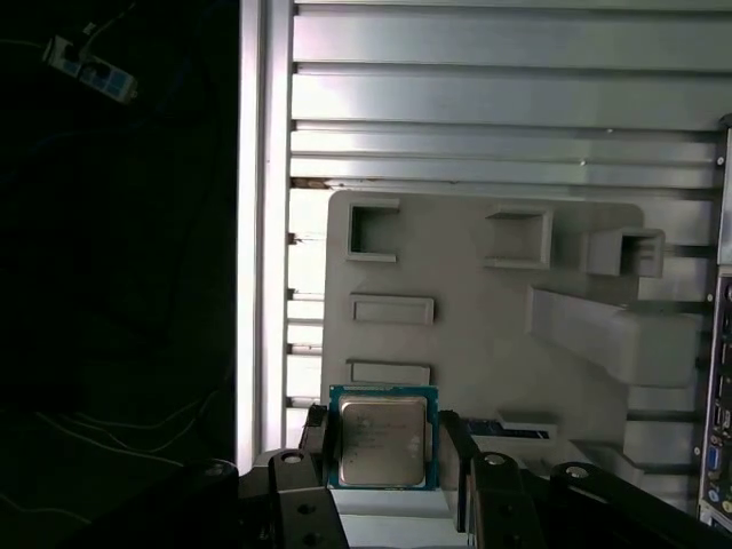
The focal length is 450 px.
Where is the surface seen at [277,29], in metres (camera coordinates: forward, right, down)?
(0.314, -0.060, -0.177)

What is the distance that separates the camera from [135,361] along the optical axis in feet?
3.908

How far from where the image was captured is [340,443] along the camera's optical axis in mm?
155

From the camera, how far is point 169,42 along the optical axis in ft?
3.680

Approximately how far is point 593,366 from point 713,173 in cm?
15.7

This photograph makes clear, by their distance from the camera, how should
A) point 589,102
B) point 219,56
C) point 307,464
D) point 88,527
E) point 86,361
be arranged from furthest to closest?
1. point 86,361
2. point 219,56
3. point 589,102
4. point 307,464
5. point 88,527

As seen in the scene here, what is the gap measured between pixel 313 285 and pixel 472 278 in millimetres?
112

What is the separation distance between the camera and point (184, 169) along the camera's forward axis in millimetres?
1145

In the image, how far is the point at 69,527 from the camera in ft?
4.059

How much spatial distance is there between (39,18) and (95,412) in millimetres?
1019

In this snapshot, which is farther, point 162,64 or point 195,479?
point 162,64

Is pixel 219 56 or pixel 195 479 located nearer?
pixel 195 479

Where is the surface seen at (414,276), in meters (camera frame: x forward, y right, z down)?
(0.315, 0.035, -0.005)

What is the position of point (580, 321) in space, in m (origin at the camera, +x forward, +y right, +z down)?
(0.234, 0.112, 0.020)

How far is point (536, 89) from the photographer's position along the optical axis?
310mm

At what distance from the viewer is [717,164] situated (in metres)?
0.308

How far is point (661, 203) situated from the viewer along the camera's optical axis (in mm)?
313

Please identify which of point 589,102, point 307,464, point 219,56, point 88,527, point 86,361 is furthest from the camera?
point 86,361

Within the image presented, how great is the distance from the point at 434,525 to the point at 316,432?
24.8cm

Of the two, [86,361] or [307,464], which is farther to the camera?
[86,361]

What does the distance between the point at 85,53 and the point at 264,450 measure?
123.0 cm

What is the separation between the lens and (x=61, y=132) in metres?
1.142

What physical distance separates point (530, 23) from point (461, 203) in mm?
132
